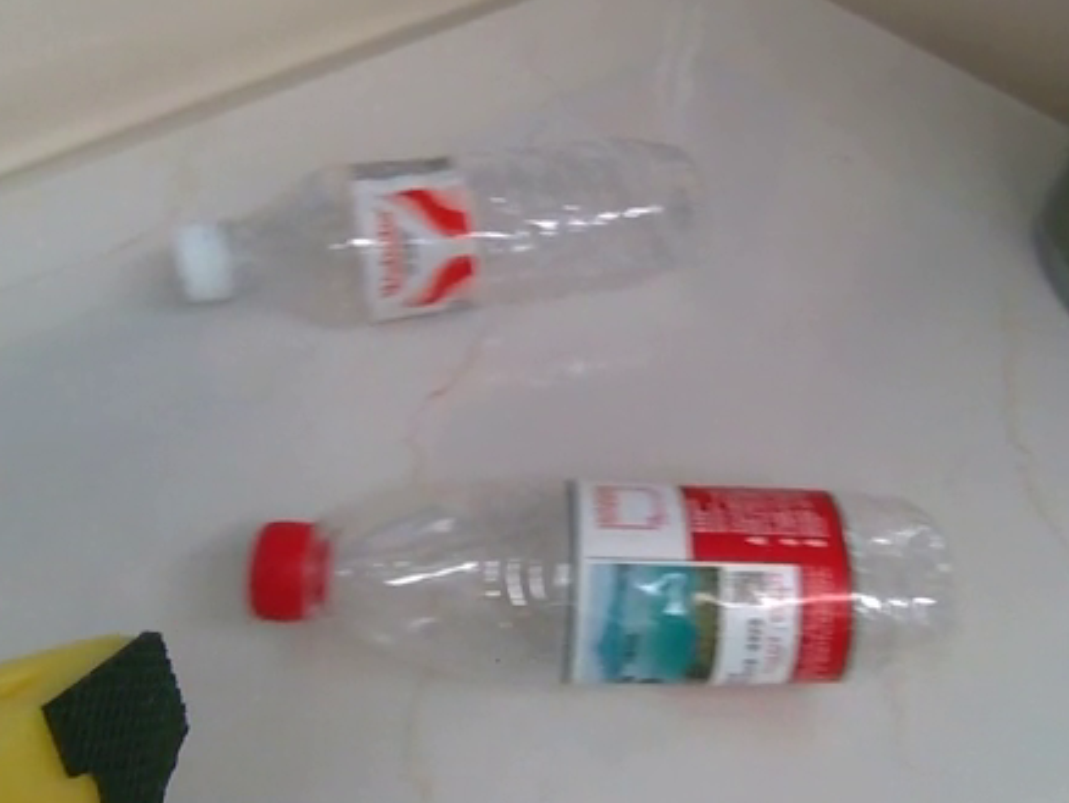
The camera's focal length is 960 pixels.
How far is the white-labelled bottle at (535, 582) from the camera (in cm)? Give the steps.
True size ~ 22.4 cm
Opposite edges: (250, 582), (948, 582)
Apparent size = 948 - 250 = 698 px
Depth = focal length * true size / apparent size = 960 * 22.4 / 698 = 30.8 cm
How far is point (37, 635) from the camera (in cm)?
31.6
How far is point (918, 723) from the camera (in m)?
0.334
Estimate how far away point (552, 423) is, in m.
0.405
